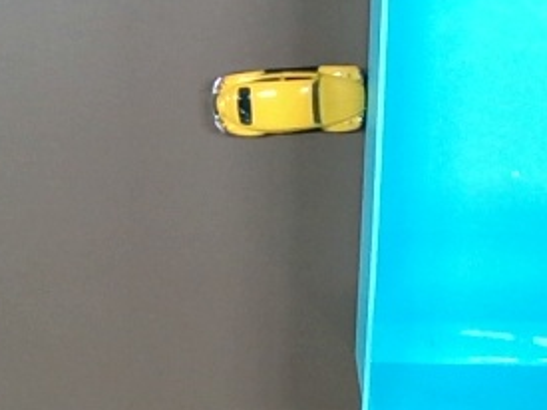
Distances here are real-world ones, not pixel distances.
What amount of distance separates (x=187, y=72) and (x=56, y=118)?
0.338 ft

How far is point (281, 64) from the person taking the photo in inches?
21.91

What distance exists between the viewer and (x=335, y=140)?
571 millimetres

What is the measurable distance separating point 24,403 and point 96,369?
0.066 meters

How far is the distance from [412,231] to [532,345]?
13.1cm

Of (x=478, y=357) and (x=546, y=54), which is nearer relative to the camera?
(x=546, y=54)

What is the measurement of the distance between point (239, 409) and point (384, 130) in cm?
24.7

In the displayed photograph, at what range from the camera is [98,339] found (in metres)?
0.600

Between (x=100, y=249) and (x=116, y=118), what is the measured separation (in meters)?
0.102

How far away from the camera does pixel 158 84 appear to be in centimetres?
55.6

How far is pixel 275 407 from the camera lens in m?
0.619

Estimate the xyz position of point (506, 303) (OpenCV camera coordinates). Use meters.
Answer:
(0.176, 0.075, 0.603)

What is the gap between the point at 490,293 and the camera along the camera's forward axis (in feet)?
1.972

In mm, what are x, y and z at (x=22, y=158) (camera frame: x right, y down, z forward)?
(-188, -35, 564)

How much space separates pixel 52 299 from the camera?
23.26 inches

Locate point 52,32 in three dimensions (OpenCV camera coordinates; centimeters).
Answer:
(-16.0, -12.5, 54.3)

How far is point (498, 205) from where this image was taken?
0.585 m

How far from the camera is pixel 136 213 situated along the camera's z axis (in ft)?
1.896

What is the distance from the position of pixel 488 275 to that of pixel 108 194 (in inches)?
11.56

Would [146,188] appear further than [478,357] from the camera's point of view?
No
